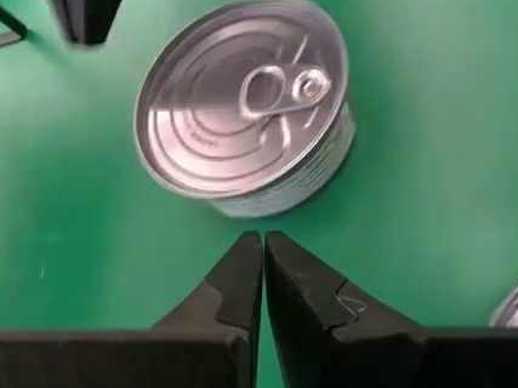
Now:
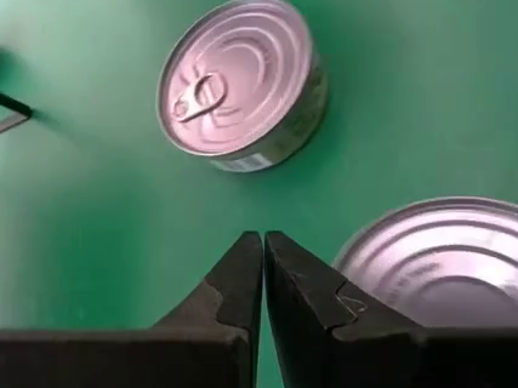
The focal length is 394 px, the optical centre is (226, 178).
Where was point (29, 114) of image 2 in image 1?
[24, 34]
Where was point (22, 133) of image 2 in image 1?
[11, 56]
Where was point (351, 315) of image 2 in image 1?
on the gripper
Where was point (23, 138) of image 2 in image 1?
[12, 62]
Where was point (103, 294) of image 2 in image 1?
[73, 261]
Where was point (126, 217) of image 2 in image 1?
[117, 175]
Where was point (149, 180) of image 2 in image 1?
hidden
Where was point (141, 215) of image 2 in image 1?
[136, 176]
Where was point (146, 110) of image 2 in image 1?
[163, 53]
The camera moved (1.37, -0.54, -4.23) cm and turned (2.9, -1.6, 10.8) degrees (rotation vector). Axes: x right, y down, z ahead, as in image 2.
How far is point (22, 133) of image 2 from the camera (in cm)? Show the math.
Same point in image 1: (11, 56)
Lens distortion: small
Without the rotation = (11, 56) rotated by (-2.9, 1.6, -10.8) degrees = (11, 119)
Disparity in y = 119 - 133 = -14 px
Pixels from centre = 119 - 178 = -59 px
Depth = (focal length · move down - pixels from centre · move ahead) / disparity = (394 · (-0.54) - (-59) · (-4.23)) / (-14) = (-212.76 - 249.57) / (-14) = -462.33 / (-14) = 33.0 cm
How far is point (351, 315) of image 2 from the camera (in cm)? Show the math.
Same point in image 1: it moves with the camera, so can't triangulate
Estimated depth ≈ 6.1 cm
